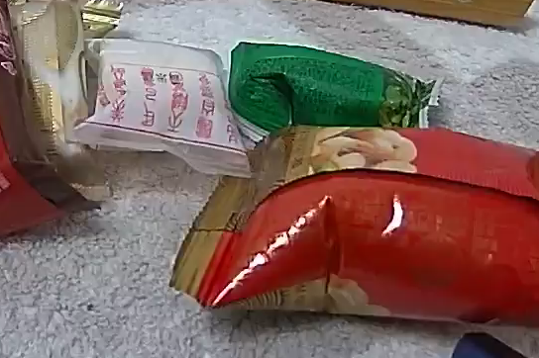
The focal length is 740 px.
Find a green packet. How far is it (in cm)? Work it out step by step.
Position in the image: (282, 85)
Edges: (228, 90), (436, 101)
Span in pixels = √((436 − 228)² + (101 − 90)²) = 208 px
True span ≈ 6.0 cm
Depth = focal length × true span / span in pixels = 740 × 6.0 / 208 = 21.3 cm
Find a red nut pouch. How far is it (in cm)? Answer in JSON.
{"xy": [420, 223], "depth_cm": 14.3}
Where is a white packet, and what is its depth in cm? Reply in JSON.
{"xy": [157, 95], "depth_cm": 18.9}
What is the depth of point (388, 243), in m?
0.143
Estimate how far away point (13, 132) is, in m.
0.167
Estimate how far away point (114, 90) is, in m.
0.189
